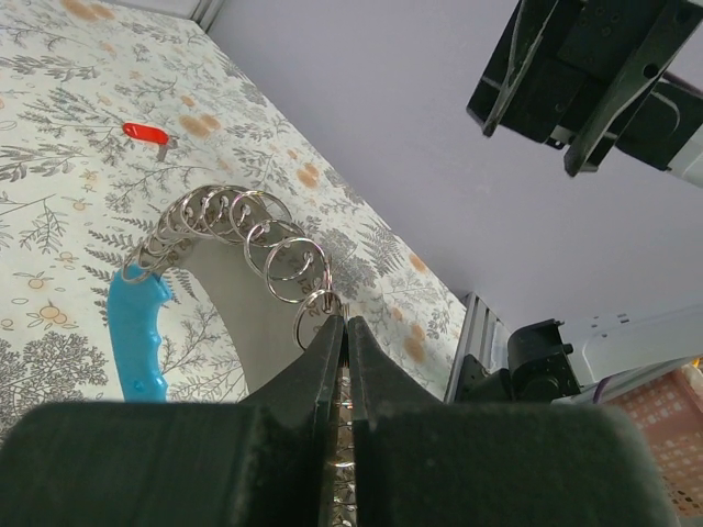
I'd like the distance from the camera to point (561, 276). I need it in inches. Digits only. 30.5
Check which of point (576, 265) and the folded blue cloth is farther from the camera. No folded blue cloth visible
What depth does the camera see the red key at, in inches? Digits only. 18.4
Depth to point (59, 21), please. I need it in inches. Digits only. 19.3
